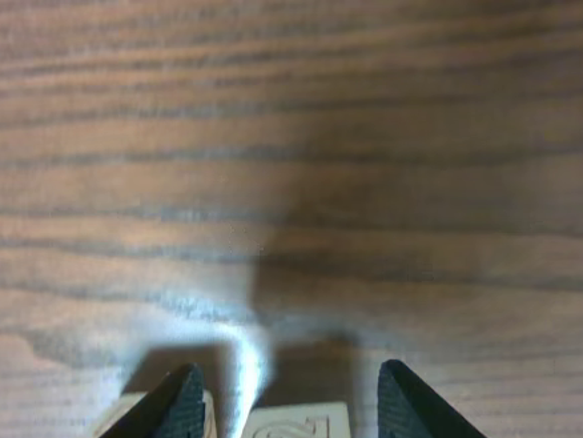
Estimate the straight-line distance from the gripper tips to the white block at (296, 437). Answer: Approx. 2.1 cm.
